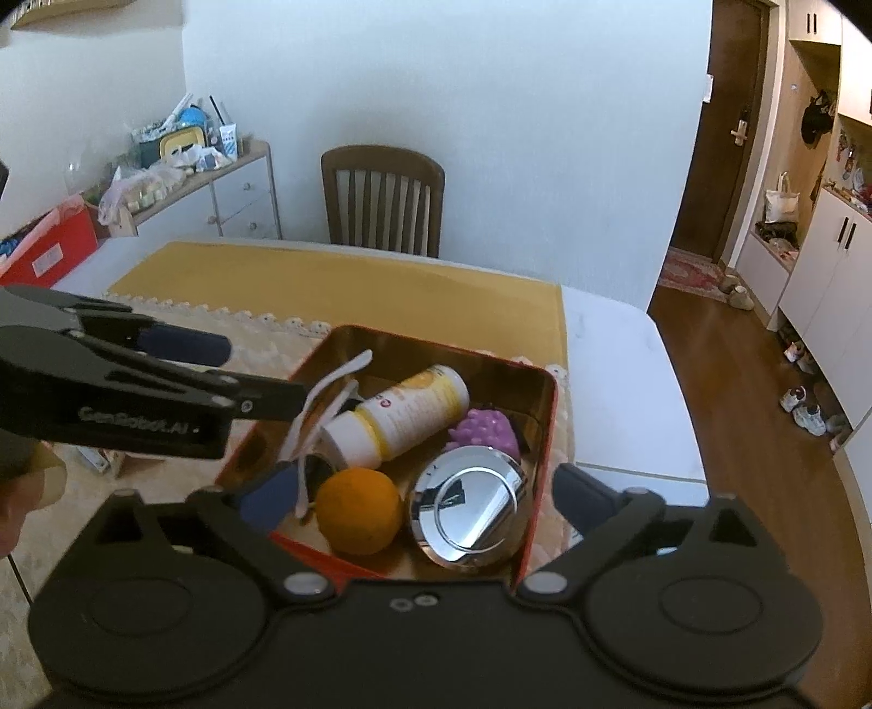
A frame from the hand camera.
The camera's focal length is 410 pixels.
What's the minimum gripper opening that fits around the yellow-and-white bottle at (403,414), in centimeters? About 4 centimeters.
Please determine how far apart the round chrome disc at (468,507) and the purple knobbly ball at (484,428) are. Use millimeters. About 58 millimeters.
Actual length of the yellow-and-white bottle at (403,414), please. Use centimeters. About 11 centimeters.
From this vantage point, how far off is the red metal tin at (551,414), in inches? About 10 inches.
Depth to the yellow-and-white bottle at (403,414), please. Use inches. About 11 inches.
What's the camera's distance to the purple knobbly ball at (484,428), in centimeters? About 26 centimeters.
